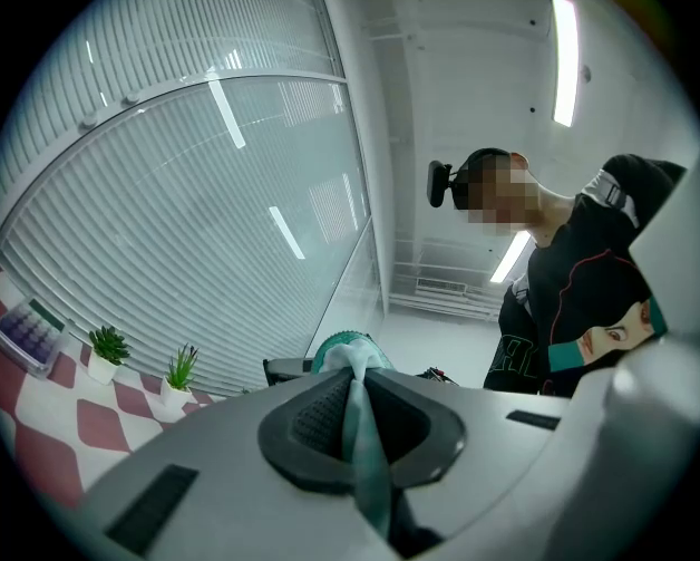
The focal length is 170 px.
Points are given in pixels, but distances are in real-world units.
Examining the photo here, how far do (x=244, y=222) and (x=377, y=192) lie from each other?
1373 mm

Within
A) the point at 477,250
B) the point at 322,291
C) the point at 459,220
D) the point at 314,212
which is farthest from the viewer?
the point at 477,250

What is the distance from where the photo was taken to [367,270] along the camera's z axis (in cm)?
163.2

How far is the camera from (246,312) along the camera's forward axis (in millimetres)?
505

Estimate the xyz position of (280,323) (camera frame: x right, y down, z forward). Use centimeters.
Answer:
(-28.7, 17.9, 65.4)

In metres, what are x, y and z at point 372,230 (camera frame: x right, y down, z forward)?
(0.224, -0.495, 1.609)

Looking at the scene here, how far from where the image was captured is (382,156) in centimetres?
152.6

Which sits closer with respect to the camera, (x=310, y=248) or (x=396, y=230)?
(x=310, y=248)

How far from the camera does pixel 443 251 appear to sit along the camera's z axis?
256.2 centimetres

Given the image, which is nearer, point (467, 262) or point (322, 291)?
point (322, 291)

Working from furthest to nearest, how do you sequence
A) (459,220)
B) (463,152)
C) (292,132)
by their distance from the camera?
1. (459,220)
2. (463,152)
3. (292,132)

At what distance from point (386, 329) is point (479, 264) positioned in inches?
79.58

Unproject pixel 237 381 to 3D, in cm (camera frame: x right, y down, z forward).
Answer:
(-39.0, 35.2, 47.0)

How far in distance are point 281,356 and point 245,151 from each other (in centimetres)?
77.7

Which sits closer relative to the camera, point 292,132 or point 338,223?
point 292,132

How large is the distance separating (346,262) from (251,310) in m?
0.736

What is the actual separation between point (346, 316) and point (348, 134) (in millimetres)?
1283

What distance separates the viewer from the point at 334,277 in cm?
102.7

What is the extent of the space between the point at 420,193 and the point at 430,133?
76.6 centimetres

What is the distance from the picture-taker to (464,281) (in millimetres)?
2806

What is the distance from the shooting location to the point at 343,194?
989mm

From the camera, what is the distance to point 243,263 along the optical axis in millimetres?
474

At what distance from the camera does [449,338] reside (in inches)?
106.04
